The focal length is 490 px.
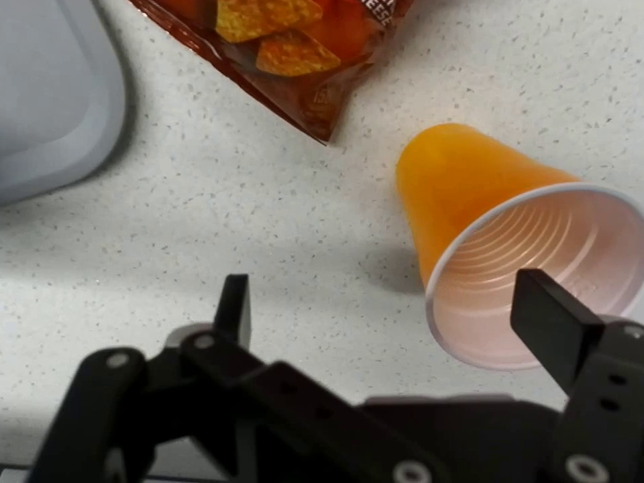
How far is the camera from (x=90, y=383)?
0.096m

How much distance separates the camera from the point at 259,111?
26.8 cm

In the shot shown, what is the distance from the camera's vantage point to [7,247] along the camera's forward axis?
0.958 ft

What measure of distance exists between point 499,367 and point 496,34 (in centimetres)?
16.9

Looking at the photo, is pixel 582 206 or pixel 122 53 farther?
pixel 122 53

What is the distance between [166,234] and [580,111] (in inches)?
10.09

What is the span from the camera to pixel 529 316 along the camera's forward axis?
15.6 cm

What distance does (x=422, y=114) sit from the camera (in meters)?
0.281

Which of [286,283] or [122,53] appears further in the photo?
[286,283]

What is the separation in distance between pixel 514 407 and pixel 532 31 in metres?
0.233

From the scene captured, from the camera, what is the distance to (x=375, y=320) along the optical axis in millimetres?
360

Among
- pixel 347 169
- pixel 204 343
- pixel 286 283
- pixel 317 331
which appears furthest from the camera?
pixel 317 331

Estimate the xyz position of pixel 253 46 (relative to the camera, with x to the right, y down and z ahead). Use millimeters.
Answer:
(-30, -84, 209)

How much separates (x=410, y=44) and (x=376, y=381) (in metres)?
0.255

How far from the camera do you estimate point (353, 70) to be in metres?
0.227

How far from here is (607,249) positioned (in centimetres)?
22.1

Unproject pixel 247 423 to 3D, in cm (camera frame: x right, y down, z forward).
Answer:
(-1.4, 3.4, 9.2)

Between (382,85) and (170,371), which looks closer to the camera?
(170,371)

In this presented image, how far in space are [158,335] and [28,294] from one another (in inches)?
3.51

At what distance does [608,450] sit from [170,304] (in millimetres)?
295

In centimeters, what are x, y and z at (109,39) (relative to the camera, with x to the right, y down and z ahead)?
(-10.0, -9.5, 22.4)

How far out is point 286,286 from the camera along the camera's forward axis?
1.097 ft

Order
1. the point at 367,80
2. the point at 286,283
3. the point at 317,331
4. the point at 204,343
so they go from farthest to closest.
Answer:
the point at 317,331 → the point at 286,283 → the point at 367,80 → the point at 204,343
